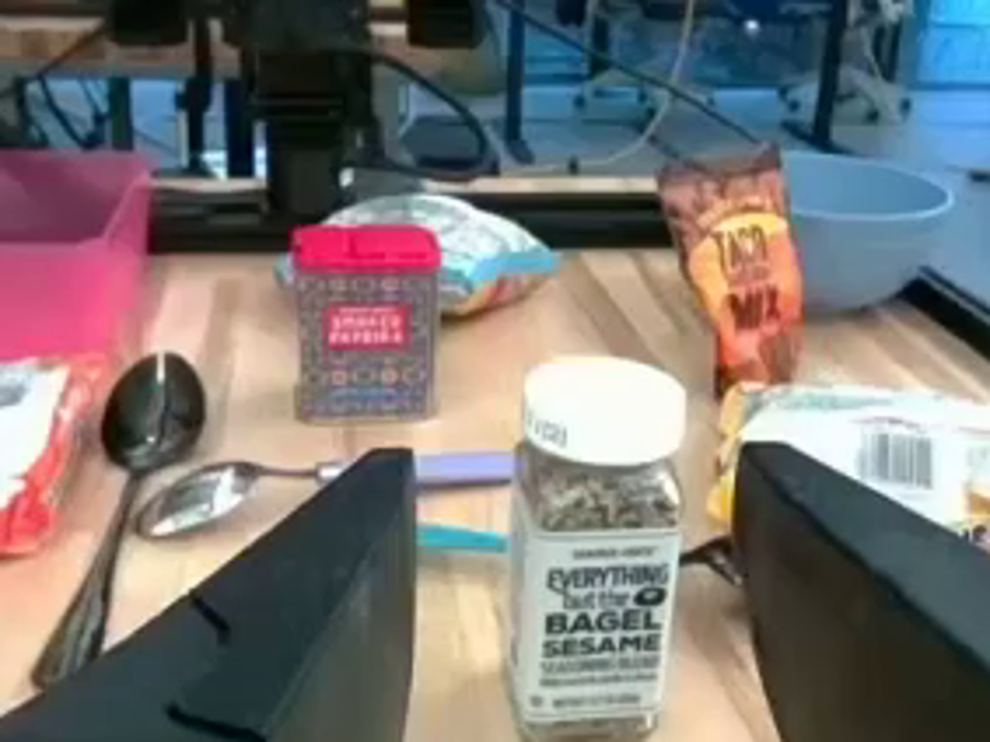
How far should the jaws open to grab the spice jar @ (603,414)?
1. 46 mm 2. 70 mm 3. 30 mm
1

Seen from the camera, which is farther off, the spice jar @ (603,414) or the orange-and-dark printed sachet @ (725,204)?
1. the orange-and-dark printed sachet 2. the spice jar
1

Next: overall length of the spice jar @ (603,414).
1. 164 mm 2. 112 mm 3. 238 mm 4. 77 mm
2

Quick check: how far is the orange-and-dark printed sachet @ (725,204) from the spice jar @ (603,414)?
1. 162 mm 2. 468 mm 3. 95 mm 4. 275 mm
4

